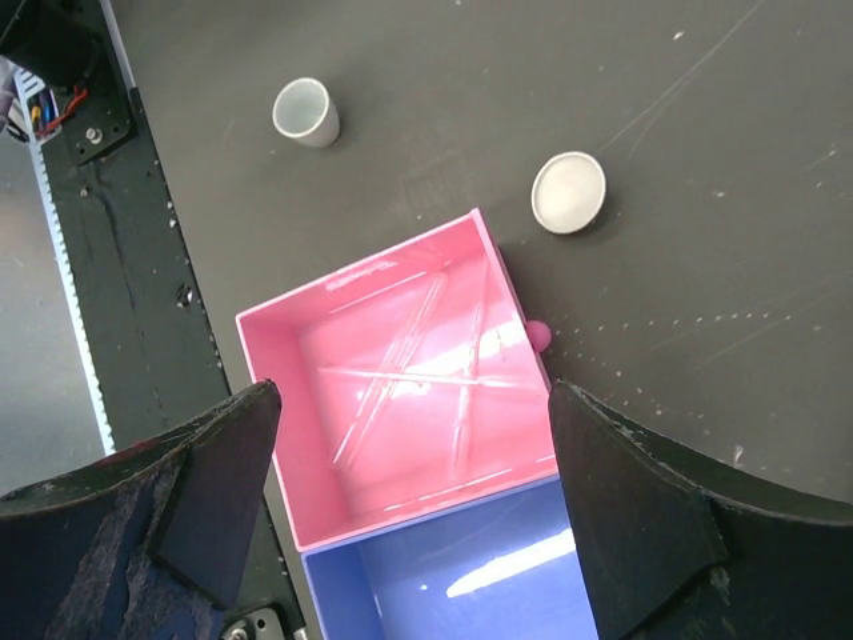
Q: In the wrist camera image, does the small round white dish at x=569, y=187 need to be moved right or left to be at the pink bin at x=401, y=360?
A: Left.
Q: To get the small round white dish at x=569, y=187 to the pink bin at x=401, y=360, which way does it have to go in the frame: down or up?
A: Down.
